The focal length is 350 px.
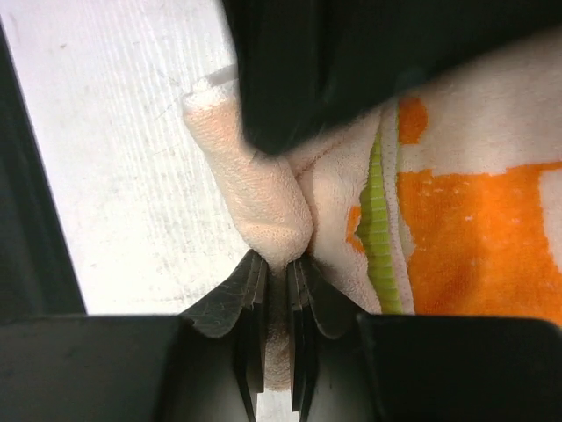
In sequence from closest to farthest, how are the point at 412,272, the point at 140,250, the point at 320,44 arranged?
1. the point at 320,44
2. the point at 412,272
3. the point at 140,250

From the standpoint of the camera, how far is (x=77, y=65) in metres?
0.18

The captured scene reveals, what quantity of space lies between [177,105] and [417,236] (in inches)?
4.90

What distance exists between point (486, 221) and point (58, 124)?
223 millimetres

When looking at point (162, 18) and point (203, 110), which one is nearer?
point (203, 110)

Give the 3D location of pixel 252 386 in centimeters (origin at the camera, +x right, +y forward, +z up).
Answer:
(-0.7, 8.4, -4.3)

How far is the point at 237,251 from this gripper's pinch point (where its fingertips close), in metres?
0.03

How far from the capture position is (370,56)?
0.208 feet

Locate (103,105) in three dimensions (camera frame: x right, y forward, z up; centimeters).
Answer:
(-9.4, 18.3, 5.6)

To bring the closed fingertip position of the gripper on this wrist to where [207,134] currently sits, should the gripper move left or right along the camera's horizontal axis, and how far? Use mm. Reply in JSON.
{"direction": "left", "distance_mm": 20}

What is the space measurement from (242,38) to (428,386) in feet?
0.25

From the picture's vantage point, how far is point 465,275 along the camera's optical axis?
13.6 centimetres

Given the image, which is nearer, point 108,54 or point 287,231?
point 287,231

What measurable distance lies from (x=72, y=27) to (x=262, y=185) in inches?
5.81

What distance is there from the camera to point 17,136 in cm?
21.1

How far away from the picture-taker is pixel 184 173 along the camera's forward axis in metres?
0.17

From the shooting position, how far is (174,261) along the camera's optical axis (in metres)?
0.19

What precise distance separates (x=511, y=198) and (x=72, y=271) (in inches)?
9.64

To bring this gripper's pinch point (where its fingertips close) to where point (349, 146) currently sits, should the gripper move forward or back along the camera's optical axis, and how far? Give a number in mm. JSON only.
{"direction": "back", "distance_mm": 24}

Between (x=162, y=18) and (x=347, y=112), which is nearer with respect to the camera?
(x=347, y=112)

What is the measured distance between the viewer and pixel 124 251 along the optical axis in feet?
0.67

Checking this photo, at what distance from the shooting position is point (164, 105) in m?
0.17

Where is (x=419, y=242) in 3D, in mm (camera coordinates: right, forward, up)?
(56, 139, -13)

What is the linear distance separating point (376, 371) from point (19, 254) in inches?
11.10

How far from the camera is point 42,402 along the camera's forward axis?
0.092 feet

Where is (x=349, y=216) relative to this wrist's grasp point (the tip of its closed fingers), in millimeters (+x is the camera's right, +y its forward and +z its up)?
(28, -23, 16)

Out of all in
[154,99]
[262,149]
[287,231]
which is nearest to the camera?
[262,149]
